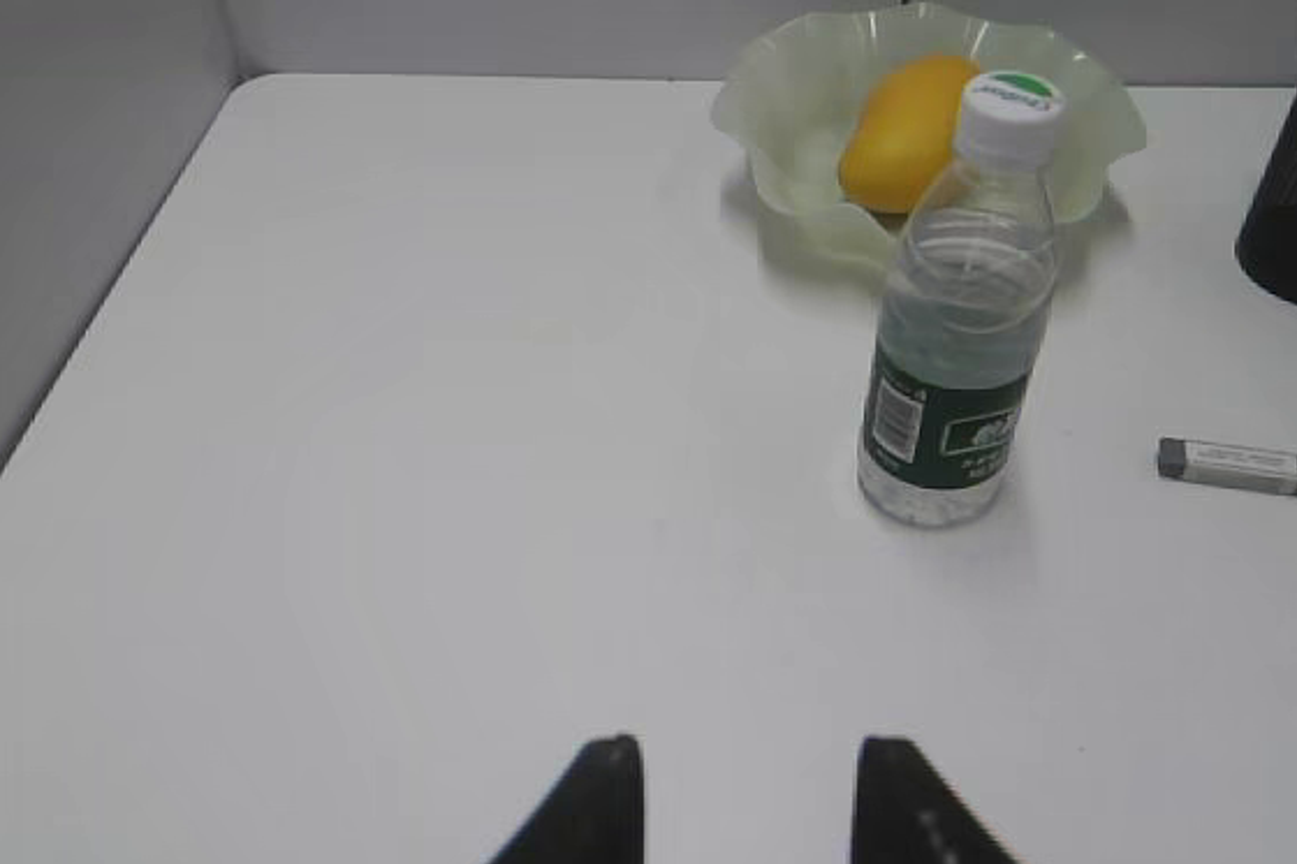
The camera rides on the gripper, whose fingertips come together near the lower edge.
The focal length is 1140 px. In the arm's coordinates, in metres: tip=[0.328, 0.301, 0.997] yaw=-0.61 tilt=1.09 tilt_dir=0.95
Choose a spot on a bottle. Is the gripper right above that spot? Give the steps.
Bottle: at (964, 348)
Where the gripper would land: below the image
Error right in the image ≈ 0.082 m
Error up in the image ≈ 0.248 m
Image right, in the arm's axes = (cos(yaw), sin(yaw)) = (cos(-0.61), sin(-0.61)) = (0.820, -0.573)
Image up, in the arm's axes = (-sin(yaw), cos(yaw)) = (0.573, 0.820)
Move = error right × image right + error up × image up = 0.082 × (0.820, -0.573) + 0.248 × (0.573, 0.820) = (0.209, 0.156) m
Target = tip + move = (0.328, 0.301) + (0.209, 0.156) = (0.537, 0.457) m
Length of the move = √(0.209² + 0.156²) = 0.261 m
Lined up (within 0.02 m)? 0.261 ≥ 0.02, so no
